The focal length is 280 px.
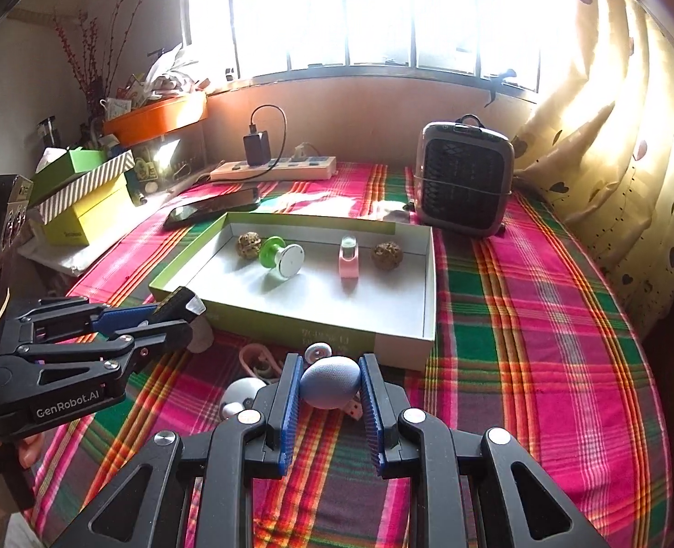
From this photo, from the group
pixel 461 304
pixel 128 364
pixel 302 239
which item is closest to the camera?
pixel 128 364

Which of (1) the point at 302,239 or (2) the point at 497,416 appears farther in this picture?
(1) the point at 302,239

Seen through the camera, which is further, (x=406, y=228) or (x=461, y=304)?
(x=406, y=228)

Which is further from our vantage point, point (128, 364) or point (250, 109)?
point (250, 109)

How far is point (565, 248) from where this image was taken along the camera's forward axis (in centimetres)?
31.3

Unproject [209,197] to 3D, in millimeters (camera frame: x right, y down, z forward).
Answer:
(-218, -135, 441)

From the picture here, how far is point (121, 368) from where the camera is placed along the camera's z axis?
9.5 centimetres

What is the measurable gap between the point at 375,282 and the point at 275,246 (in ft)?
0.334

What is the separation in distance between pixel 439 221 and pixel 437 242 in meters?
0.032

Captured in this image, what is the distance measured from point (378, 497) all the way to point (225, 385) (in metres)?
0.130

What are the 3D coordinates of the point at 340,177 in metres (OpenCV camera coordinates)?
(0.008, -0.178, 0.503)

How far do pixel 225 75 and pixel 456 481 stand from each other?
2.701 ft

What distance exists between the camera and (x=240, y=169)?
0.516 m

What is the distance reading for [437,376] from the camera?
18.4cm

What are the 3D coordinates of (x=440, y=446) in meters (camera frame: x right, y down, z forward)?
(0.028, 0.046, 0.062)

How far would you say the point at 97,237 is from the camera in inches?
16.02

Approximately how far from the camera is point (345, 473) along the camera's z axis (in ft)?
0.442

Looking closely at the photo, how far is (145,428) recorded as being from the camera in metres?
0.148

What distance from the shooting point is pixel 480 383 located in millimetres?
175

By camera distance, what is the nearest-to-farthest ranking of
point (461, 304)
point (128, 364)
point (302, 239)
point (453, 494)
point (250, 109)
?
1. point (453, 494)
2. point (128, 364)
3. point (461, 304)
4. point (302, 239)
5. point (250, 109)

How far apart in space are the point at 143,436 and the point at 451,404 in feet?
0.725

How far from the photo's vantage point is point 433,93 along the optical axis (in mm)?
471

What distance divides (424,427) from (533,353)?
0.606ft
